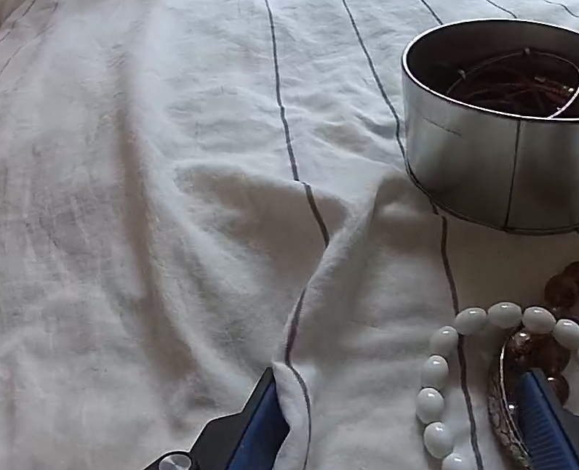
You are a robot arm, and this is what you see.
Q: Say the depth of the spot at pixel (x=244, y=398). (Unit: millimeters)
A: 111 mm
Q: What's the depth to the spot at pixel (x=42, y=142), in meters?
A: 0.196 m
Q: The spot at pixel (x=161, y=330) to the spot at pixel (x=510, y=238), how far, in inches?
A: 4.7 in
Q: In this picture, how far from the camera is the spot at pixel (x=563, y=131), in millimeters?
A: 116 mm
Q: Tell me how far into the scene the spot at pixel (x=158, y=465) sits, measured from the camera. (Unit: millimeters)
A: 79 mm
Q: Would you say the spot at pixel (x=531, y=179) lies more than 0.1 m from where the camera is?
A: yes
